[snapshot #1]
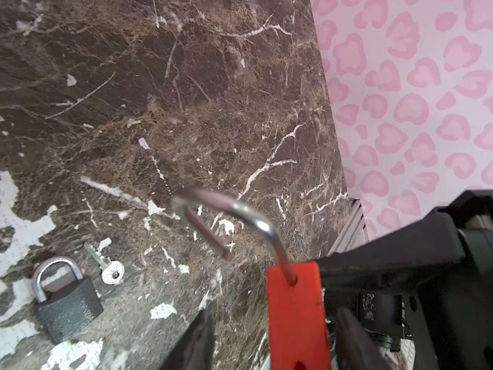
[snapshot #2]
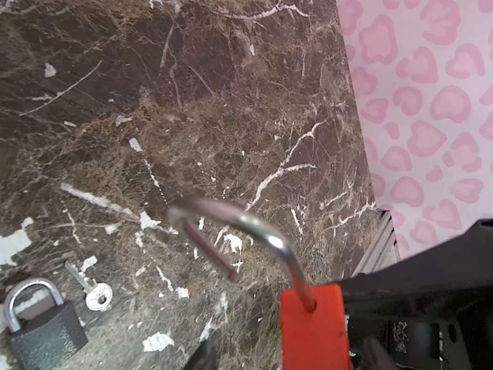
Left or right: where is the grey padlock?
left
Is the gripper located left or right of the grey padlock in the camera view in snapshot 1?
right
